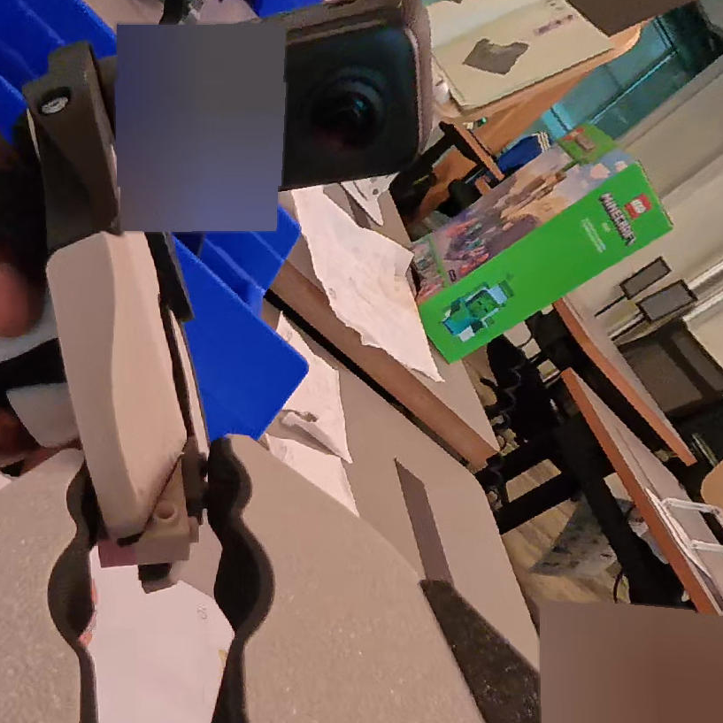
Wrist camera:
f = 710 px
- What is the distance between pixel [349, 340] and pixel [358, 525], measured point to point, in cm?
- 66.2 cm.
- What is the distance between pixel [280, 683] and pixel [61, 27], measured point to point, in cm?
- 50.4 cm.
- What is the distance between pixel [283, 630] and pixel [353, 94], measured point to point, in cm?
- 17.1 cm.
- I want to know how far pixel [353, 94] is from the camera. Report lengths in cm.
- 21.9 cm.
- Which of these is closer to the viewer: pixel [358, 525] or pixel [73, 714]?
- Pixel [73, 714].
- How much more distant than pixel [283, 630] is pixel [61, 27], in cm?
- 39.2 cm.
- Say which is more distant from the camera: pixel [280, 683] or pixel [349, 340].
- Pixel [349, 340].
